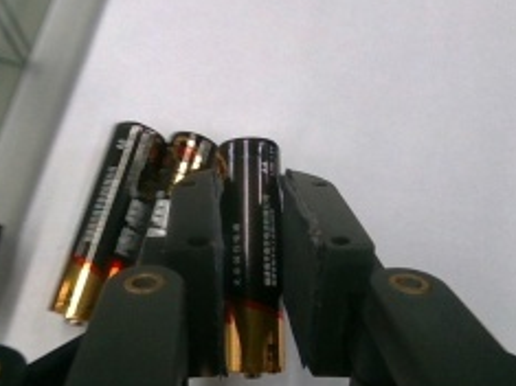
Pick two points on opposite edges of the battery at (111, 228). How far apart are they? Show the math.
Physical size: about 4.9 cm
Edge pixels: (78, 323), (148, 128)
Apparent size = sqrt((148 - 78)^2 + (323 - 128)^2) = 207 px
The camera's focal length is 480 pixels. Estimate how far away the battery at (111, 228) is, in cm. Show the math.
Depth = focal length * physical size / apparent size = 480 * 4.9 / 207 = 11.4 cm
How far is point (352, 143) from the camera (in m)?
0.13
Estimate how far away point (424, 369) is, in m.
0.06
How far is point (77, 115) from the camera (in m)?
0.13
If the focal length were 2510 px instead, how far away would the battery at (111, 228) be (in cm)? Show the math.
Depth = focal length * physical size / apparent size = 2510 * 4.9 / 207 = 59.4 cm
